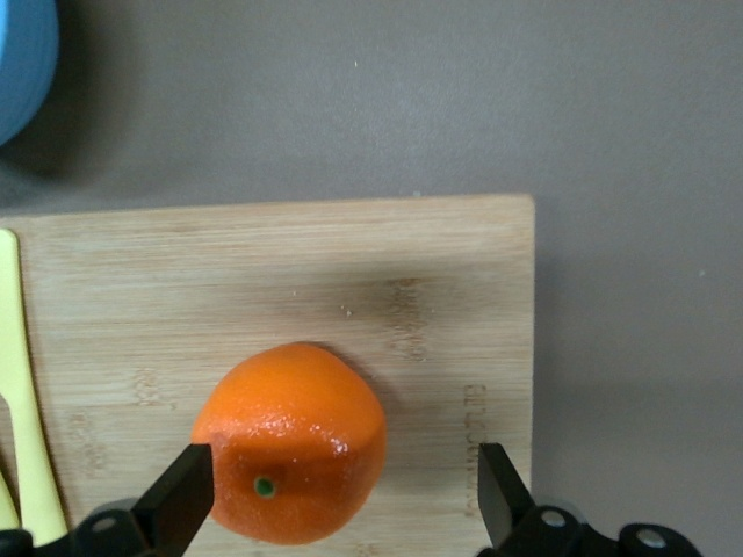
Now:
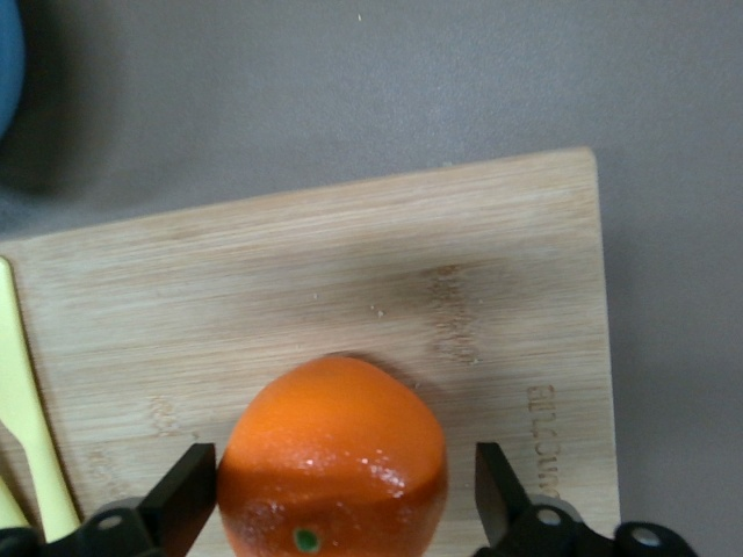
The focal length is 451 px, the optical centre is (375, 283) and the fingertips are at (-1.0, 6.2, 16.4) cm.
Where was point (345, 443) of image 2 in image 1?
[304, 411]
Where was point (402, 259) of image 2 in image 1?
[371, 269]
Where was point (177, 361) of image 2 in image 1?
[164, 339]
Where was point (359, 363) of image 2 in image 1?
[323, 352]
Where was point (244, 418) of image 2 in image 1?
[219, 386]
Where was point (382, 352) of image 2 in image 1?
[346, 345]
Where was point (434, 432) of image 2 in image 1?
[376, 411]
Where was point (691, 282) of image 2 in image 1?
[601, 310]
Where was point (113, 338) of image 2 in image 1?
[107, 313]
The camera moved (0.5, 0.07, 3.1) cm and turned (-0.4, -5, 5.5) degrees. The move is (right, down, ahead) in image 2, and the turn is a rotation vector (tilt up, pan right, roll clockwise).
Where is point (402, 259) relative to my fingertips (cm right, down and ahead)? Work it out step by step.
In image 1: (371, 269)
Lens distortion: small
Corrected for the turn = (371, 269) rotated by (0.4, 5, -5.5) degrees = (409, 264)
Shift in x = 409 - 402 = 7 px, too small to triangulate
Estimated depth ≈ 16.6 cm
Right of the camera = (x - centre x) × depth / focal length = (402 - 375) × 16.6 / 451 = 1.0 cm
Down from the camera = (y - centre y) × depth / focal length = (259 - 283) × 16.6 / 451 = -0.9 cm
Offset = (right, down, depth) - fingertips = (1.0, -0.9, 16.6) - (-1.0, 6.2, 16.4) = (2.0, -7.1, 0.2) cm
Would the fingertips close on that exact spot? no
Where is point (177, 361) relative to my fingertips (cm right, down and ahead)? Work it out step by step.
In image 1: (164, 339)
Lens distortion: small
Corrected for the turn = (164, 339) rotated by (0.4, 5, -5.5) degrees = (216, 351)
Shift in x = 216 - 177 = 39 px
Pixels from centre = 216 - 375 = -159 px
Depth = (focal length × move right - pixels from centre × move ahead) / shift = (451 × 0.5 - (-159) × 3.1) / 39 = (225.5 - (-492.9)) / 39 = 718.4 / 39 = 18.4 cm
Right of the camera = (x - centre x) × depth / focal length = (177 - 375) × 18.4 / 451 = -8.1 cm
Down from the camera = (y - centre y) × depth / focal length = (361 - 283) × 18.4 / 451 = 3.2 cm
Offset = (right, down, depth) - fingertips = (-8.1, 3.2, 18.4) - (-1.0, 6.2, 16.4) = (-7.1, -3.0, 2.0) cm
Would the fingertips close on that exact spot? no
